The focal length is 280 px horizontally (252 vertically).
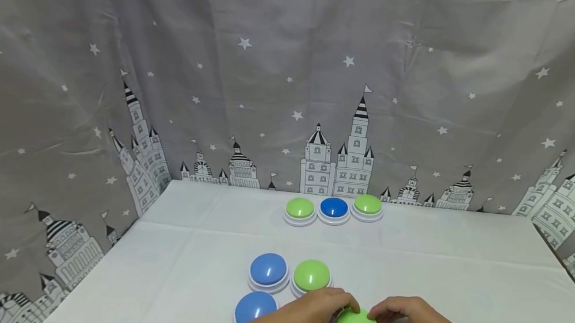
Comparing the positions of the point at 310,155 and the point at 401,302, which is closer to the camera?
the point at 401,302

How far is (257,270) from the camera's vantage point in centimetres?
56.9

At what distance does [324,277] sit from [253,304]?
0.462ft

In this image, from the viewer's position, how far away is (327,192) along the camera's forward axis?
0.778m

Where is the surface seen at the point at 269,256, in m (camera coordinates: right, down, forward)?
(-0.038, 0.226, 0.602)

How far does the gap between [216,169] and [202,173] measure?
0.055 meters

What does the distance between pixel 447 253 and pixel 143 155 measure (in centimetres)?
78.5

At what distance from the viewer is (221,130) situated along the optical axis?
2.314 feet

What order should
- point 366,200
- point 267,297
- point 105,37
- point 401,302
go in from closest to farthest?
point 401,302, point 267,297, point 105,37, point 366,200

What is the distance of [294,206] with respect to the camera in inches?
27.63

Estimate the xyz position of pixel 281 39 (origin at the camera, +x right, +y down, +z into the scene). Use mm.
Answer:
(-10, -278, 567)

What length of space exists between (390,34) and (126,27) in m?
0.540

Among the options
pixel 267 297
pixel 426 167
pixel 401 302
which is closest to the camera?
pixel 401 302

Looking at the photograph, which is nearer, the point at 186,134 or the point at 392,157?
the point at 392,157

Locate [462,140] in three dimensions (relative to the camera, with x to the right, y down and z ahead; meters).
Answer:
(0.385, -0.052, 0.575)

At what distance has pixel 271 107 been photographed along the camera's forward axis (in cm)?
65.6

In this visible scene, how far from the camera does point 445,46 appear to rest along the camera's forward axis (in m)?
0.495

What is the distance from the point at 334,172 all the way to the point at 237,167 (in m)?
0.268

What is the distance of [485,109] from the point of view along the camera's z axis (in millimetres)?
516

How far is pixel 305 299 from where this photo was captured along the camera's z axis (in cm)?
45.2

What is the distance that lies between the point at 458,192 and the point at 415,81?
344 millimetres

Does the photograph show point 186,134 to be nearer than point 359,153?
No

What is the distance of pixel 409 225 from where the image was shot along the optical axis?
668 mm
